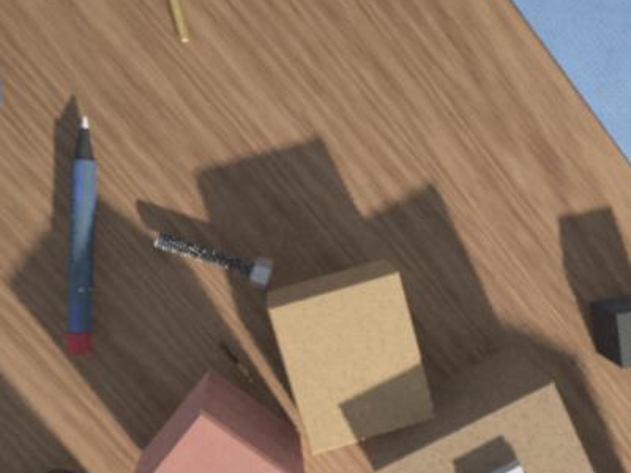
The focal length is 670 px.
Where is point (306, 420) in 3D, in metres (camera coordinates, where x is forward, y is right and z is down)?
(0.292, -0.004, 0.080)

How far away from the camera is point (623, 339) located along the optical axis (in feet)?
1.008

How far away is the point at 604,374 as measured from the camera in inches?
13.26

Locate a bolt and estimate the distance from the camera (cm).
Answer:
(237, 363), 31.8 cm

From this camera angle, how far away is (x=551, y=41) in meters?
1.137

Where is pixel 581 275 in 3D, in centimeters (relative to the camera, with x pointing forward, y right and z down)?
(32.9, 13.0, 1.9)

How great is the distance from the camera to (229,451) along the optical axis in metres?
0.270

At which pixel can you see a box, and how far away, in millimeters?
[350, 355], 290 millimeters

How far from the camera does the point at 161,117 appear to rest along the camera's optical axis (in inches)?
12.02

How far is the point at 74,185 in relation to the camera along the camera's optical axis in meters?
0.296

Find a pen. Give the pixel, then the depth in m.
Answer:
[81,245], 0.299 m

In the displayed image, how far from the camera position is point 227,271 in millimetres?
316

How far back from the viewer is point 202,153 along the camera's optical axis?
12.15 inches
